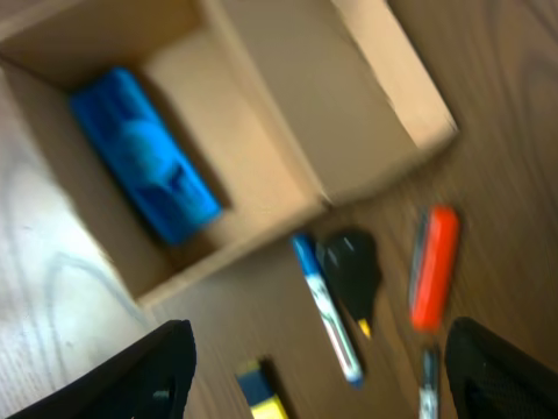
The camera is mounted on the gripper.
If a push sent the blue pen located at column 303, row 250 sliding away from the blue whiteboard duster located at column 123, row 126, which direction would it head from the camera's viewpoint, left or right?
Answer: right
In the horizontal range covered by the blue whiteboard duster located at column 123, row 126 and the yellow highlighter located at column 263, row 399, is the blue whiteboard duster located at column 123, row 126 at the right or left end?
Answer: left
